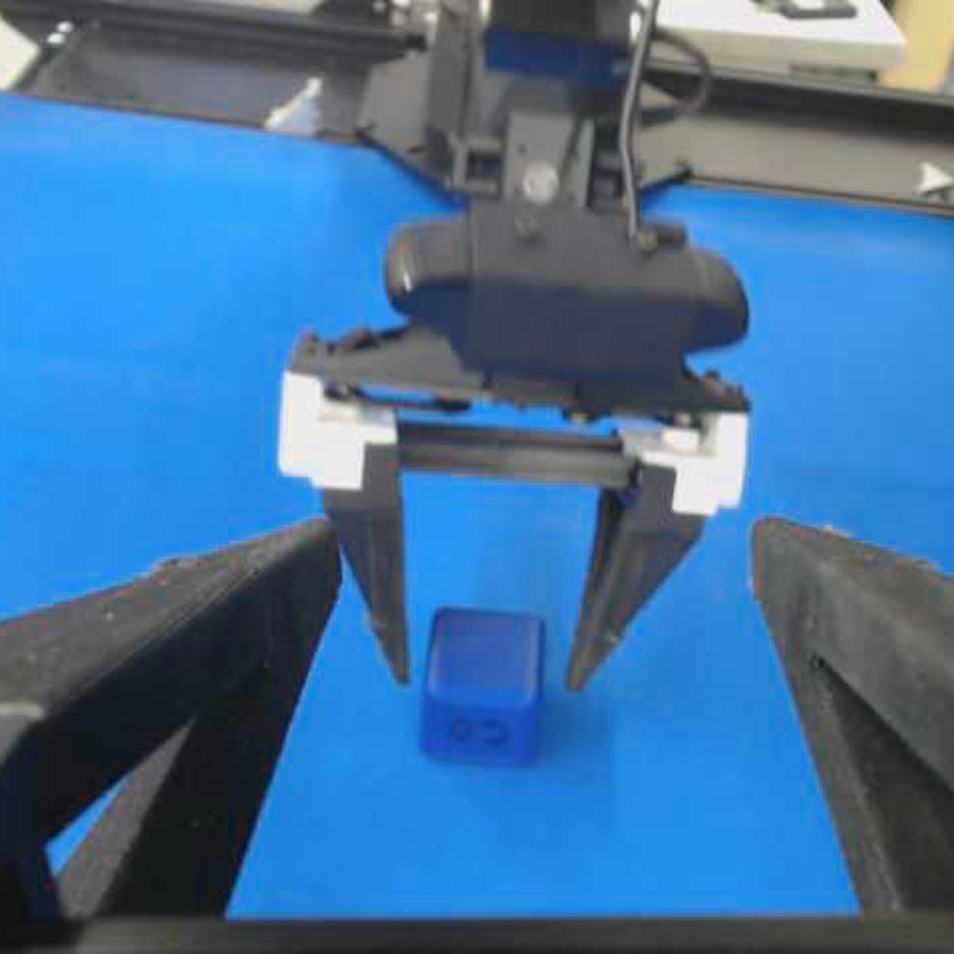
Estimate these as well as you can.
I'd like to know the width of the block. Around 4.0 cm, I'd say.
